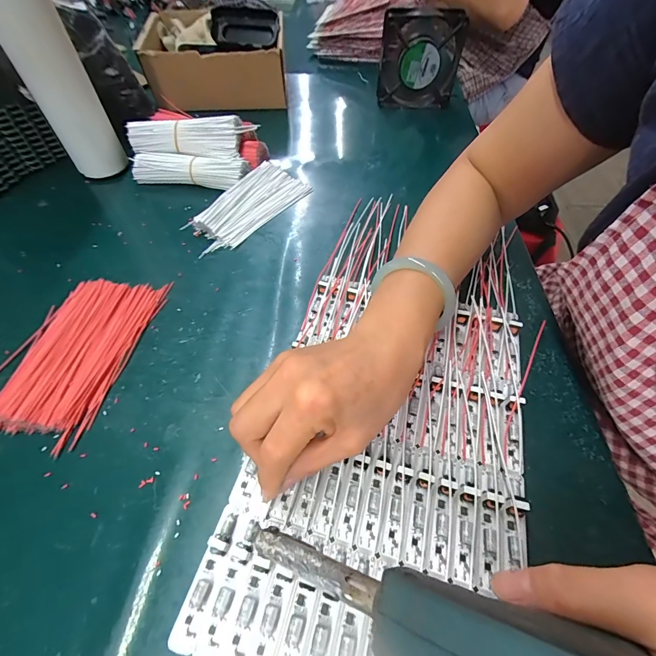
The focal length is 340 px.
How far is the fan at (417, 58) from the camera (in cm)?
53.0
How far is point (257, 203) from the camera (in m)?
0.40
